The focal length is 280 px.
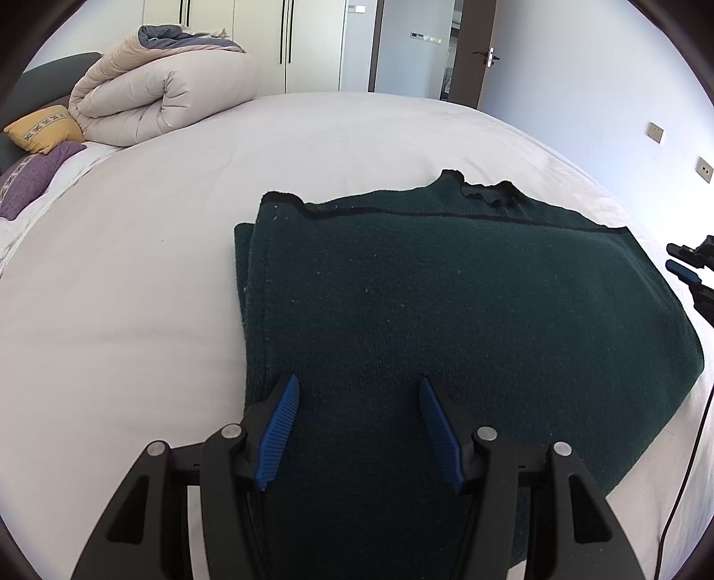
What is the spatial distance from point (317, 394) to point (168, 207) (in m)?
0.24

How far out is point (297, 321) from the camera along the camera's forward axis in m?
0.11

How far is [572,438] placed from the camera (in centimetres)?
8.4

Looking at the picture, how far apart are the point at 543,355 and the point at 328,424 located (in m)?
0.10

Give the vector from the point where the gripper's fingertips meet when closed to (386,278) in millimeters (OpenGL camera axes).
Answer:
(14, 50, 0)

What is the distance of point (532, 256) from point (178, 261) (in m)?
0.24

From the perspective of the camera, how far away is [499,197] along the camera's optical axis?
23.1cm

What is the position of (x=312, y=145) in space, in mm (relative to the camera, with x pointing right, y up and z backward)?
(-58, 216, -311)

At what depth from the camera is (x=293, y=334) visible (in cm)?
11.0

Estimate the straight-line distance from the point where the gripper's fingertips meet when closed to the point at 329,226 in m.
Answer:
0.09

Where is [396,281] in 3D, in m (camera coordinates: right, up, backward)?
(0.019, 0.013, -0.130)

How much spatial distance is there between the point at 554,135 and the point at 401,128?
138.6 cm

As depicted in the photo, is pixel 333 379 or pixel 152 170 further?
pixel 152 170

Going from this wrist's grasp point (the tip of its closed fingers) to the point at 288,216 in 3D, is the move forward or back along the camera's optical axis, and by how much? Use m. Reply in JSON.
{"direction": "forward", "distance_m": 0.024}

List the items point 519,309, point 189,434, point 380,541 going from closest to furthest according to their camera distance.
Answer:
point 380,541 → point 189,434 → point 519,309

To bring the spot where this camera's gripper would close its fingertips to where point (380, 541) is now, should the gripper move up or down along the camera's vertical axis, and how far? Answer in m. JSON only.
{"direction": "down", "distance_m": 0.042}

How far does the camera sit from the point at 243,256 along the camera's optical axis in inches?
5.88

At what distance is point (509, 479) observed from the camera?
0.05m

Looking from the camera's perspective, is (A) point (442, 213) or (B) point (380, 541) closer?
(B) point (380, 541)

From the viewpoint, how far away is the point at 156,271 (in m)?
0.15

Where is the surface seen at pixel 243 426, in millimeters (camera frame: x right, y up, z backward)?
(-34, -35, -71)

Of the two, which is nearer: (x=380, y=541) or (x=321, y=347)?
(x=380, y=541)

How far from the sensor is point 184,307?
13.2 cm

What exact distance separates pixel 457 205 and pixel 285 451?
0.21 meters

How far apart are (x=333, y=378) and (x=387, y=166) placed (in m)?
0.25

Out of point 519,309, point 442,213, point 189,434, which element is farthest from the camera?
point 442,213

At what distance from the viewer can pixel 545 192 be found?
295mm
